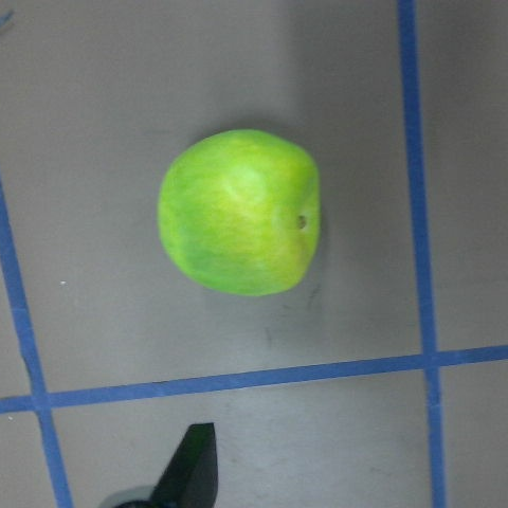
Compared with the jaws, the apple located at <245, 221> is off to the left.
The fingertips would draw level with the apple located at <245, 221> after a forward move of 3 in.
